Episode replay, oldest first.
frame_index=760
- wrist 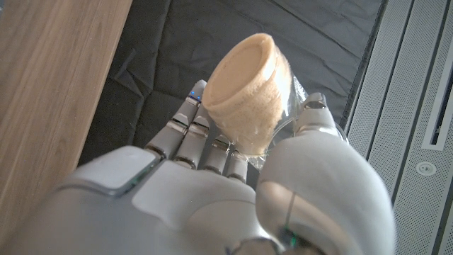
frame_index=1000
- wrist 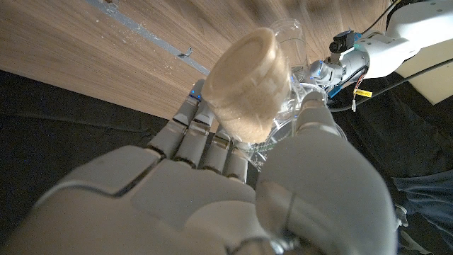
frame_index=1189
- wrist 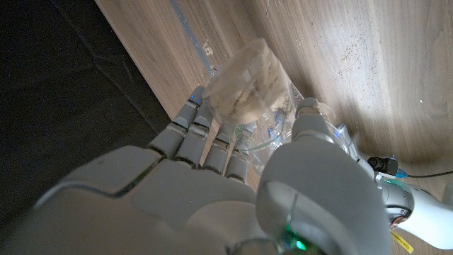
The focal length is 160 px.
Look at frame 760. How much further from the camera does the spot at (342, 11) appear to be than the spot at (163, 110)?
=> 5.4in farther.
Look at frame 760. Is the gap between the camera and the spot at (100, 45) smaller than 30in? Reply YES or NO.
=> YES
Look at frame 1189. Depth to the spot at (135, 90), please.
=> 22.0in from the camera.
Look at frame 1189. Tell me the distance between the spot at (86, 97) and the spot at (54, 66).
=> Around 3.7in.
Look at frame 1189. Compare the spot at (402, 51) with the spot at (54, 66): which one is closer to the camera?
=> Going with the spot at (402, 51).
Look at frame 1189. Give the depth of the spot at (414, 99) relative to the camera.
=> About 12.4in from the camera.
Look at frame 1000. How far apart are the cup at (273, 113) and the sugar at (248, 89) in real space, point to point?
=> Best guess: 0.9in.
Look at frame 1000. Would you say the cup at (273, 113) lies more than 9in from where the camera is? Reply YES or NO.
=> NO
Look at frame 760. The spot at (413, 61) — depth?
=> Roughly 43.6in from the viewpoint.
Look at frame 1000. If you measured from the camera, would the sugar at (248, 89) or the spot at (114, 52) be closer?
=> The sugar at (248, 89) is nearer the lens.
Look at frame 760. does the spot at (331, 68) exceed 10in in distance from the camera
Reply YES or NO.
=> YES
